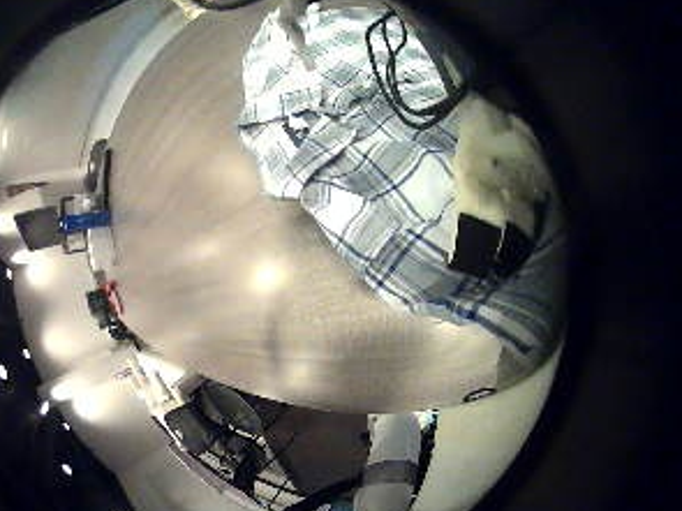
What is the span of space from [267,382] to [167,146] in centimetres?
49.3

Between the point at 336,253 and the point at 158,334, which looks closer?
the point at 336,253

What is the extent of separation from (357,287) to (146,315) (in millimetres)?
619

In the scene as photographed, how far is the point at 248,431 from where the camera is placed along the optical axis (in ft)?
2.345

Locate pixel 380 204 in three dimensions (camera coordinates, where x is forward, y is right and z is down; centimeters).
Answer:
(14.9, 3.4, -4.1)

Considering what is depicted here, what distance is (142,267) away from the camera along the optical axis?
0.250 metres

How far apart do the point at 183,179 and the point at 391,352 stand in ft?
1.290

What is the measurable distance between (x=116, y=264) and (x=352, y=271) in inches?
35.84

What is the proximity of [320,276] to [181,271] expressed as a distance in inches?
10.37

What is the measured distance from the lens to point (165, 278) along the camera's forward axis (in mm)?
234

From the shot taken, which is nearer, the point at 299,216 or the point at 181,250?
the point at 299,216

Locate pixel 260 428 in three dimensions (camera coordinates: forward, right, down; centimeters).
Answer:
(68.6, -37.6, 110.3)

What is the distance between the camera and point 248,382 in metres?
0.227

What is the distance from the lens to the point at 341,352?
19.3 cm

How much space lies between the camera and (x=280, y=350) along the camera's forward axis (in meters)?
0.207

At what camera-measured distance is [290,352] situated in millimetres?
204

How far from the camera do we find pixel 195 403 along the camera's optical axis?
63.1 centimetres

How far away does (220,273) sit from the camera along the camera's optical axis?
207 millimetres

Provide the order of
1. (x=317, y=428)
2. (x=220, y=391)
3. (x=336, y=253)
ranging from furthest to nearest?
(x=317, y=428), (x=220, y=391), (x=336, y=253)

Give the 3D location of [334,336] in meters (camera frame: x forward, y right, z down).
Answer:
(0.193, -0.003, 0.092)

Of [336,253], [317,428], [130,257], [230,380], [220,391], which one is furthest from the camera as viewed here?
[317,428]

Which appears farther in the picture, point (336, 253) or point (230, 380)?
point (230, 380)
